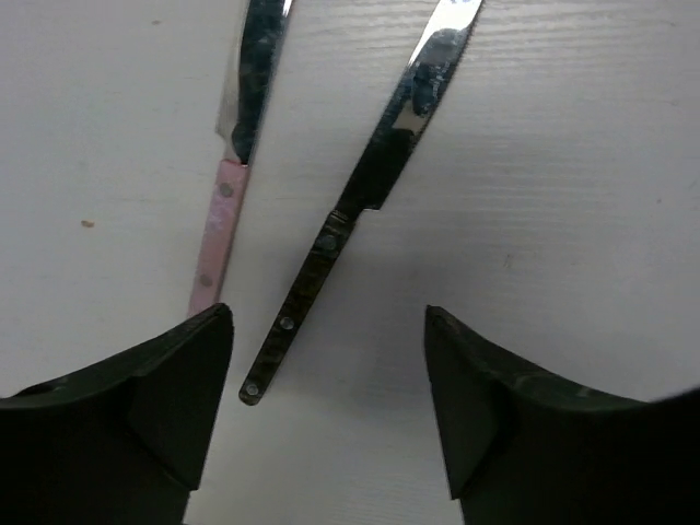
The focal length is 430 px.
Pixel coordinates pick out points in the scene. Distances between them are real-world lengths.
<question>need distance the point at x=292, y=117 to the point at x=116, y=427
Reply in plain English.</question>
<answer>The 3D distance between the point at x=292, y=117 and the point at x=116, y=427 comes to 5.3 inches.</answer>
<question>Please verify whether the lens is less than 20 inches from the point at x=291, y=443.</question>
<answer>Yes.</answer>
<question>What is the true 3D distance from the point at x=405, y=456 to the point at x=229, y=481? Reply in plain English.</question>
<answer>The direct distance between the point at x=405, y=456 and the point at x=229, y=481 works out to 4.4 inches.</answer>
<question>Depth estimate for the point at x=405, y=456, please. Reply in plain English.</question>
<answer>The point at x=405, y=456 sits 8.9 inches from the camera.</answer>
<question>camera to the point at x=229, y=481 distance pls
Reply in plain English.</question>
<answer>Relative to the camera, the point at x=229, y=481 sits at a depth of 10.2 inches.</answer>
